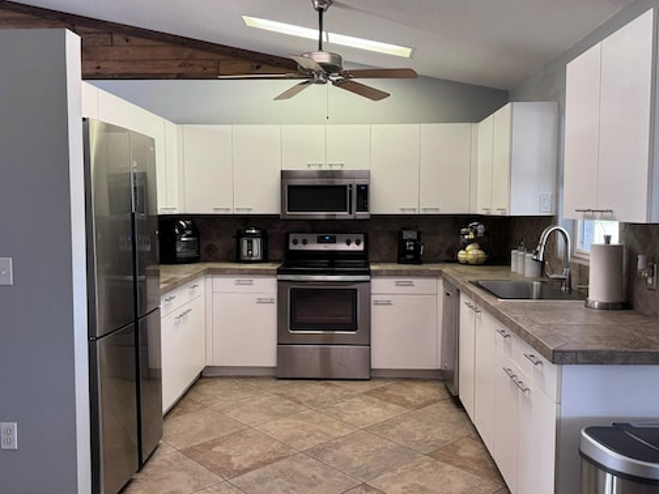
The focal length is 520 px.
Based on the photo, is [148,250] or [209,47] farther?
[209,47]

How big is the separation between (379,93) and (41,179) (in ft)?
6.83

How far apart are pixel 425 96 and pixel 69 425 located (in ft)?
12.4

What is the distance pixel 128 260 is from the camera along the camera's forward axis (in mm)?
2542

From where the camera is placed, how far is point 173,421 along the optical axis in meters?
3.39

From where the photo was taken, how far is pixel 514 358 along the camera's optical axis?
230 cm

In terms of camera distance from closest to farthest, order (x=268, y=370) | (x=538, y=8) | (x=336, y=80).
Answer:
(x=538, y=8) → (x=336, y=80) → (x=268, y=370)

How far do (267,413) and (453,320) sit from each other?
1.44 metres

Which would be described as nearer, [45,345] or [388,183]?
[45,345]

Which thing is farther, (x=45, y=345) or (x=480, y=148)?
(x=480, y=148)

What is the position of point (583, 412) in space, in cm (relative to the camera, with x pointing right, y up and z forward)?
(88, -57, 182)

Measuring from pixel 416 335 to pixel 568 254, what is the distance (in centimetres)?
136

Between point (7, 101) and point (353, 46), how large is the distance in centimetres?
258

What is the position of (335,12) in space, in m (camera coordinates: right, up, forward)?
(0.04, 1.46, 3.21)

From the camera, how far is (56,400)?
2176 mm

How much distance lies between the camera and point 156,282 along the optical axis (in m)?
2.95

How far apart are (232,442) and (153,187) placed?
156 centimetres

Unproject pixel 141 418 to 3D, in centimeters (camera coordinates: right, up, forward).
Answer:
(-98, -89, 271)

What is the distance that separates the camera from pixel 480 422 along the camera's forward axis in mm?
2970

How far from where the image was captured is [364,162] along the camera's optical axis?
442cm

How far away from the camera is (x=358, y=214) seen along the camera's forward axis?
4.37m

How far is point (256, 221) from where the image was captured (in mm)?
4778

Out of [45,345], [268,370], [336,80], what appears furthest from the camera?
[268,370]
